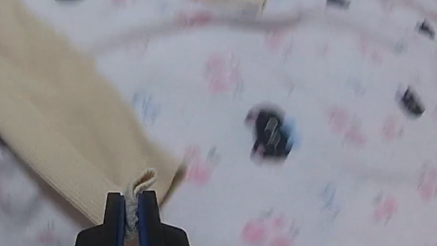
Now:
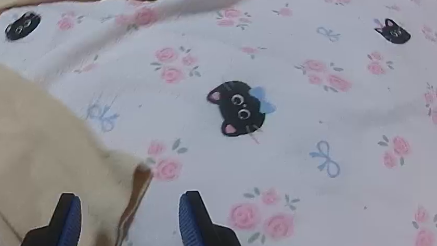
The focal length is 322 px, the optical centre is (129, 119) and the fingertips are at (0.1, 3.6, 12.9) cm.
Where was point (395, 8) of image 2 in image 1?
[417, 79]
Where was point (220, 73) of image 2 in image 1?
[259, 96]
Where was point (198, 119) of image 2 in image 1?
[234, 134]
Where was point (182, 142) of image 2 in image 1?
[216, 152]
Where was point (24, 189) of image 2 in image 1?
[55, 160]
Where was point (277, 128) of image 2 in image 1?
[297, 162]
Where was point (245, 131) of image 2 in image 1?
[271, 157]
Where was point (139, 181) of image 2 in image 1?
[175, 180]
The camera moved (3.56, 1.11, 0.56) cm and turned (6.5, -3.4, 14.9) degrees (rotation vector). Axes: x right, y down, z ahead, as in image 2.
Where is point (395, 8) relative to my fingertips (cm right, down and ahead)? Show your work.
In image 1: (417, 79)
Lens distortion: too large to triangulate
Depth ≈ 18.3 cm
Right of the camera ≈ 21.8 cm
Down from the camera ≈ -9.1 cm
From the fingertips = (right, down, depth) − fingertips = (21.8, -9.1, 18.3) − (0.1, 3.6, 12.9) = (21.7, -12.7, 5.4) cm
Would the fingertips close on that exact spot? no
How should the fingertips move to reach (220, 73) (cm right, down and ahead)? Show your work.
In image 1: (259, 96)
Lens distortion: too large to triangulate
Depth ≈ 17.3 cm
Right of the camera ≈ 5.1 cm
Down from the camera ≈ -2.5 cm
From the fingertips = (right, down, depth) − fingertips = (5.1, -2.5, 17.3) − (0.1, 3.6, 12.9) = (5.0, -6.1, 4.4) cm
Would the fingertips close on that exact spot? no
